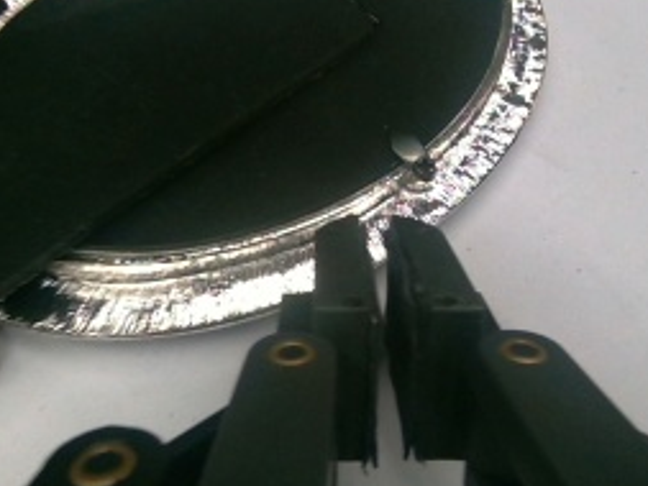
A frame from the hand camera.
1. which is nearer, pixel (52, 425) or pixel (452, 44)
Pixel (52, 425)
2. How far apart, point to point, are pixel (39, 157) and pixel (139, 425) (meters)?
0.055 m
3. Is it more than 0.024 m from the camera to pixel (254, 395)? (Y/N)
Y
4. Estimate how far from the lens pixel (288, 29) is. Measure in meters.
0.125 m
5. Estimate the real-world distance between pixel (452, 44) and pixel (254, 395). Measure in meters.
0.106 m
